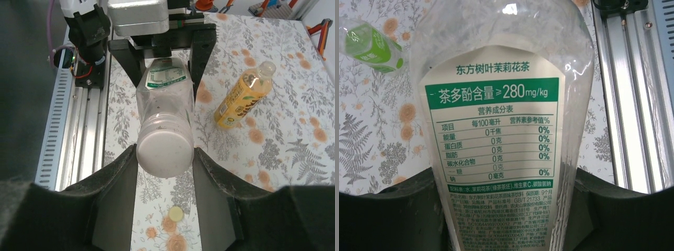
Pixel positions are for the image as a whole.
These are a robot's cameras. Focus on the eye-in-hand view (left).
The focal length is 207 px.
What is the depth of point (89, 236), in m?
0.062
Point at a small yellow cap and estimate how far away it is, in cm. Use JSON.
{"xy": [174, 212], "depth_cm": 42.4}
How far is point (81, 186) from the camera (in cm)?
7.6
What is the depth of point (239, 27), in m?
0.725
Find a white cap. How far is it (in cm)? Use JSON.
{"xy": [165, 151], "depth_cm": 13.5}
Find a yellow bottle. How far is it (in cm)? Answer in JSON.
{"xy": [243, 102], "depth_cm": 40.8}
